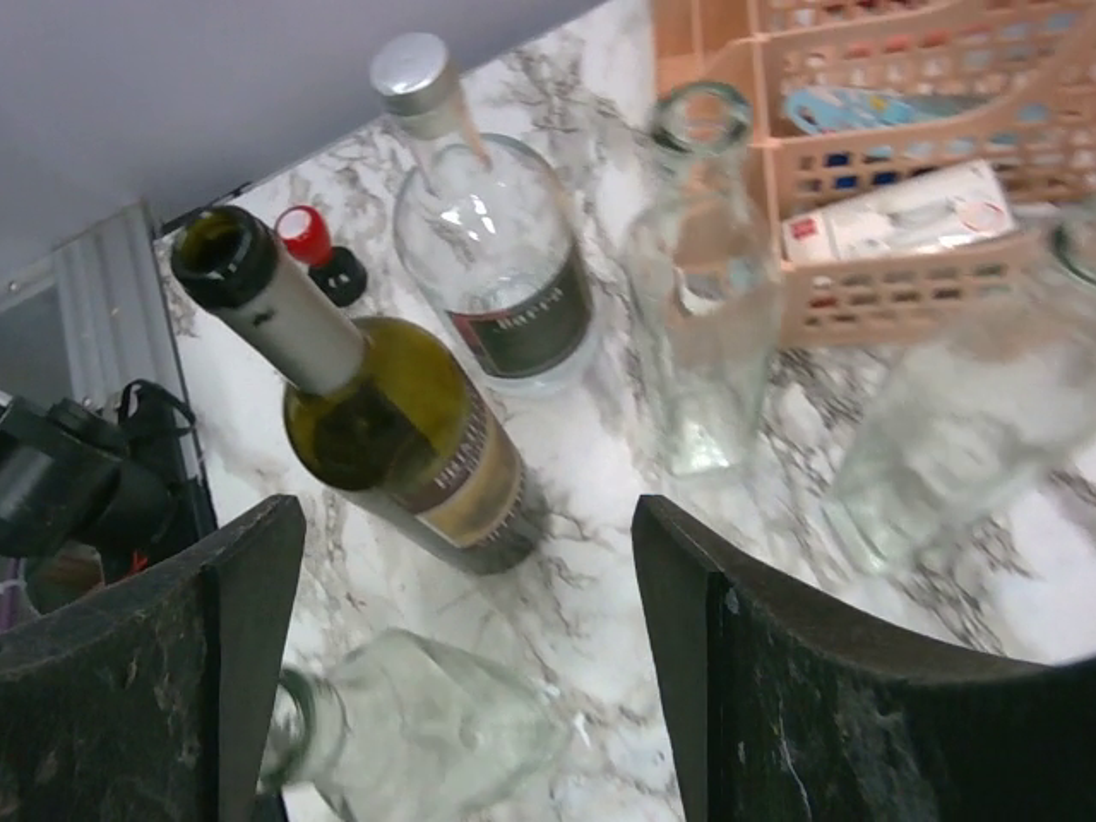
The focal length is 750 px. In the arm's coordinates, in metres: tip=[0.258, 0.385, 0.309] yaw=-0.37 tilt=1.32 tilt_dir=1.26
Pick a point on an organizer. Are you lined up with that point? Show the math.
Organizer: pixel (1084, 69)
Where the gripper would land if lowered vertically: (612, 673)
Error right in the picture: about 0.255 m
Error up in the picture: about 0.250 m
Picture right, in the arm's axes = (cos(yaw), sin(yaw)) = (cos(-0.37), sin(-0.37)) = (0.932, -0.362)
Picture up, in the arm's axes = (-sin(yaw), cos(yaw)) = (0.362, 0.932)
Move = error right * picture right + error up * picture up = 0.255 * (0.932, -0.362) + 0.250 * (0.362, 0.932) = (0.328, 0.141) m
New position = tip + move = (0.258, 0.385) + (0.328, 0.141) = (0.586, 0.526) m
Length of the move = sqrt(0.328^2 + 0.141^2) = 0.357 m
Lined up (within 0.02 m)? 0.357 >= 0.02, so no
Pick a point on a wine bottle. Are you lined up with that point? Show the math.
Wine bottle: pixel (394, 432)
Where the gripper would land if lowered vertically: (612, 673)
Error right in the picture: about -0.055 m
Error up in the picture: about 0.065 m
Picture right, in the arm's axes = (cos(yaw), sin(yaw)) = (cos(-0.37), sin(-0.37)) = (0.932, -0.362)
Picture up, in the arm's axes = (-sin(yaw), cos(yaw)) = (0.362, 0.932)
Move = error right * picture right + error up * picture up = -0.055 * (0.932, -0.362) + 0.065 * (0.362, 0.932) = (-0.028, 0.080) m
New position = tip + move = (0.258, 0.385) + (-0.028, 0.080) = (0.230, 0.465) m
Length of the move = sqrt((-0.028)^2 + 0.080^2) = 0.085 m
Lined up (within 0.02 m)? 0.085 >= 0.02, so no
